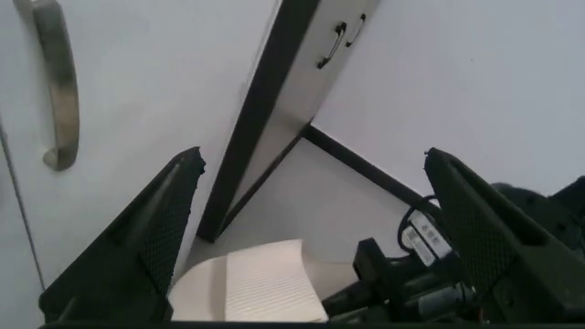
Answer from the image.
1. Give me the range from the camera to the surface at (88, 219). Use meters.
About 0.253 m from the camera.
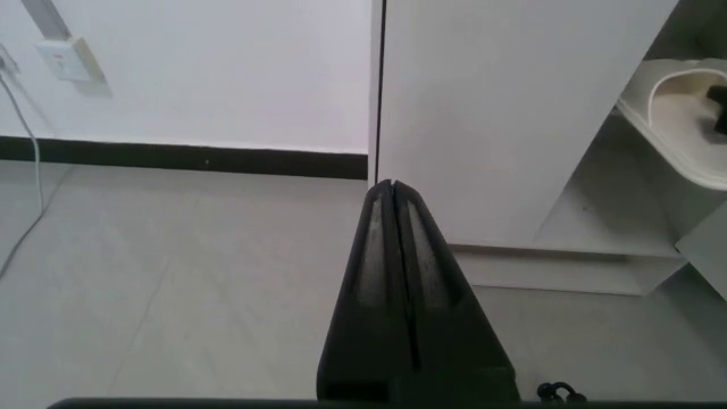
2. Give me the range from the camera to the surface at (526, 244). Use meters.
About 0.594 m from the camera.
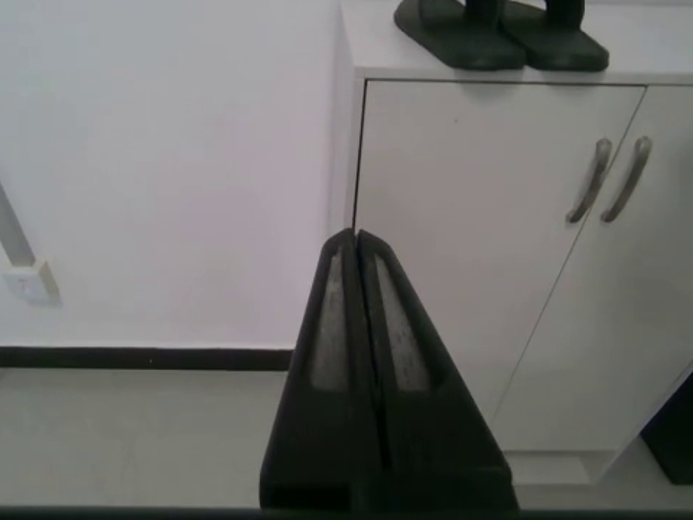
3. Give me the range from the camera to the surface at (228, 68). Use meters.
About 0.700 m from the camera.
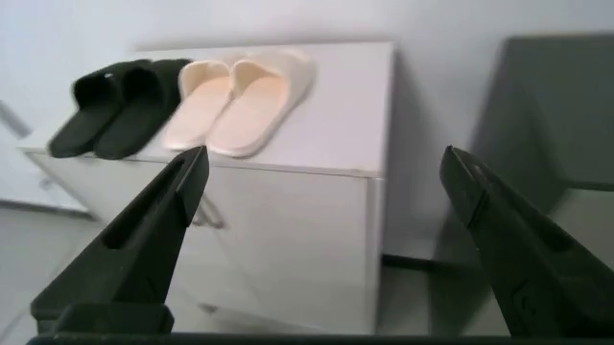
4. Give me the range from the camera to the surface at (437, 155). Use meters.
About 0.765 m from the camera.
